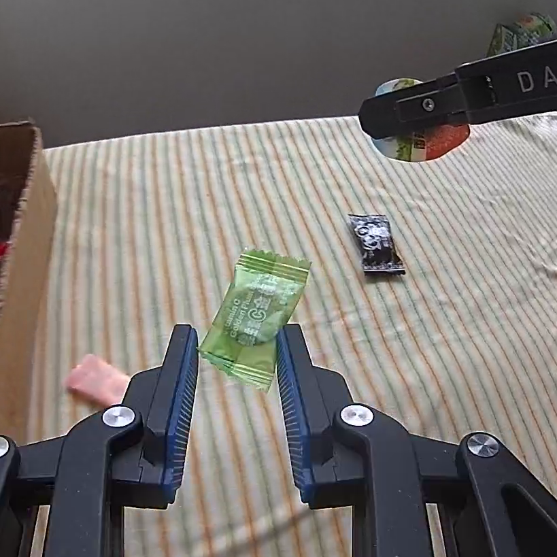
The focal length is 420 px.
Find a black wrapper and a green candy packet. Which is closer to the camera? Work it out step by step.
Black wrapper: at (373, 245), depth ≈ 25.2 cm
Green candy packet: at (256, 311), depth ≈ 12.6 cm
Compare the depths: 12.6 < 25.2
Closer to the camera: green candy packet
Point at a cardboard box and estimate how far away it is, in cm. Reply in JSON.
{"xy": [16, 267], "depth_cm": 17.2}
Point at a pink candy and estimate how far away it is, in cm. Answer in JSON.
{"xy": [99, 378], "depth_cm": 18.9}
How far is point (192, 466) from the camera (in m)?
0.164
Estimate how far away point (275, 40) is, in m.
0.713
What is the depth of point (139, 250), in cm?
25.0
